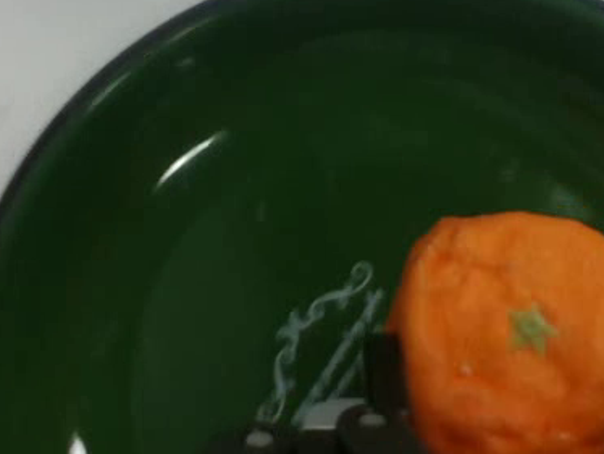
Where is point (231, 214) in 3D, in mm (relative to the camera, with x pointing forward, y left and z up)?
(283, 20, 4)

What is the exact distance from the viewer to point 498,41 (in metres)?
0.27

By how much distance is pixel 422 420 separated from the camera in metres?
0.17

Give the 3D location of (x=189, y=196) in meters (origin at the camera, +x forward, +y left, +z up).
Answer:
(0.283, 0.032, 0.009)

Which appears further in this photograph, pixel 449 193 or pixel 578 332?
pixel 449 193

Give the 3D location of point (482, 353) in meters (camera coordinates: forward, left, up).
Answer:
(0.169, -0.031, -0.022)

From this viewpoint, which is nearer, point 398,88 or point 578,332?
point 578,332

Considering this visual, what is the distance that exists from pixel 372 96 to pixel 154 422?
111 mm

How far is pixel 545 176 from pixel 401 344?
4.62 inches

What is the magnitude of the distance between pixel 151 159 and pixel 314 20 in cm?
6.1

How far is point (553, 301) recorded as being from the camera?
0.17 m

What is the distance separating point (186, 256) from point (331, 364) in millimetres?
52

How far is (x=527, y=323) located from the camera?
170 mm

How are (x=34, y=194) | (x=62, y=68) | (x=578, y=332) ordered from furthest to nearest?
(x=62, y=68), (x=34, y=194), (x=578, y=332)

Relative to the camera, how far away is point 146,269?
28.0 centimetres

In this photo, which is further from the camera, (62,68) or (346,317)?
(62,68)

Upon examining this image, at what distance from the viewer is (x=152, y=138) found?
27.8 centimetres

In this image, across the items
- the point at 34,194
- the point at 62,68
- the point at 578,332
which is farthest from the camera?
the point at 62,68

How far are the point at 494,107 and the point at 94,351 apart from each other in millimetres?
132

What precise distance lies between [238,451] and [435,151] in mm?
165

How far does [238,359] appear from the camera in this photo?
0.27 metres

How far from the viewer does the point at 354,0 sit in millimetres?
273

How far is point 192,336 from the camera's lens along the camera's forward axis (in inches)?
10.89
